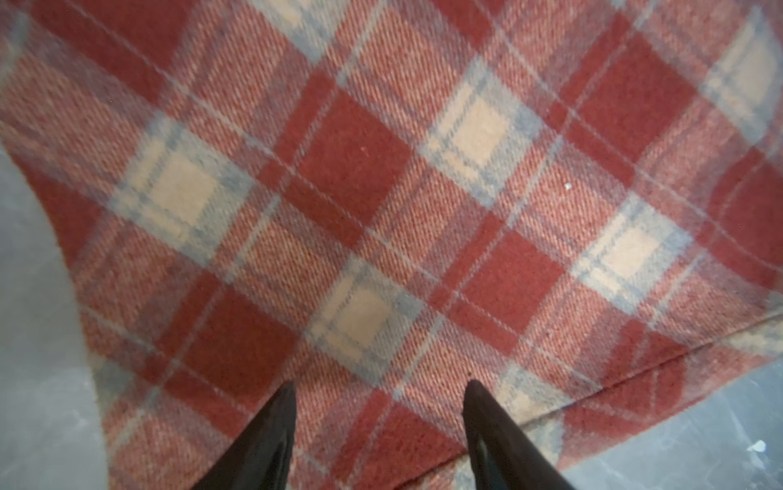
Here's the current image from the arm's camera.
Query: Tell me the gap between the fingertips and the cloth @ [381, 191]. I need it in cm. Answer in JSON.
Result: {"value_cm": 7.4}
